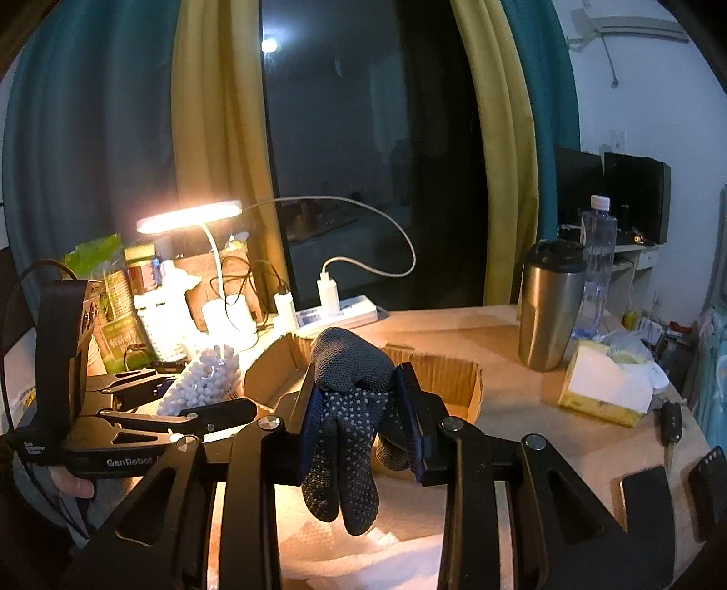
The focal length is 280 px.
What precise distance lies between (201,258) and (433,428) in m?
0.525

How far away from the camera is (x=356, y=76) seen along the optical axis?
2.481 ft

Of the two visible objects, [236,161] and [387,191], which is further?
[387,191]

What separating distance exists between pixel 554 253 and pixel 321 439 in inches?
12.79

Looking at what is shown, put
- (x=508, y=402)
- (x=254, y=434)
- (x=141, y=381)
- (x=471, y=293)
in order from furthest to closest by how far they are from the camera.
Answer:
(x=471, y=293), (x=508, y=402), (x=141, y=381), (x=254, y=434)

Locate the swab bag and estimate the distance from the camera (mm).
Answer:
(205, 377), 156 mm

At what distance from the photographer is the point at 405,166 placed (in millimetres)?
891

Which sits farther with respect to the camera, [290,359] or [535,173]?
[535,173]

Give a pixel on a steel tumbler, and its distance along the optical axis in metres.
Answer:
[550, 308], 0.284 metres

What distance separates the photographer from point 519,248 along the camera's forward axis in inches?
33.35

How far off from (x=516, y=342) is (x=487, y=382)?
4.33 inches

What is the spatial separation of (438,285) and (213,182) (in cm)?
79.6

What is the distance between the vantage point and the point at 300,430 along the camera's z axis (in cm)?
7.6

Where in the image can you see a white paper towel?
[386,554]

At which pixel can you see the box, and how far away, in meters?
[450, 377], 0.296 meters

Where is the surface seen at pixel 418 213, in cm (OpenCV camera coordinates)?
(20.2, -28.6, 90.9)

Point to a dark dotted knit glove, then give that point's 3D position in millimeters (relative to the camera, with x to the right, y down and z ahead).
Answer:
(350, 436), at (-3, 52, 96)

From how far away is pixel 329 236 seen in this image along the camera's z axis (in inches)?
32.65

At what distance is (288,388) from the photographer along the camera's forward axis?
36.7 centimetres

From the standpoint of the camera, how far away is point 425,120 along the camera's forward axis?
0.829m

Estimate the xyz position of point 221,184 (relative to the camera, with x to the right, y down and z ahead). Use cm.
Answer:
(-32.9, -27.1, 57.5)

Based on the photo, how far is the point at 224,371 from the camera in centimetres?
16.2
